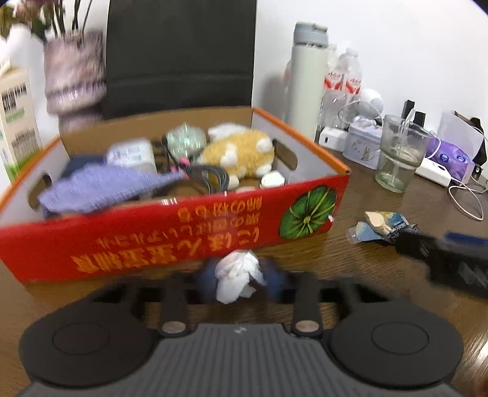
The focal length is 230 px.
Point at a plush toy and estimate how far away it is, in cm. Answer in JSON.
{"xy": [243, 151], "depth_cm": 25.4}
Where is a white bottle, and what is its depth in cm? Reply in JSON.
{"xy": [310, 40], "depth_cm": 28.7}
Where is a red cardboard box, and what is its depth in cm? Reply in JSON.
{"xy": [163, 232], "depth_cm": 14.6}
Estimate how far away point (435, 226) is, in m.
0.236
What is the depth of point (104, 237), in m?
0.132
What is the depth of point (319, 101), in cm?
35.7
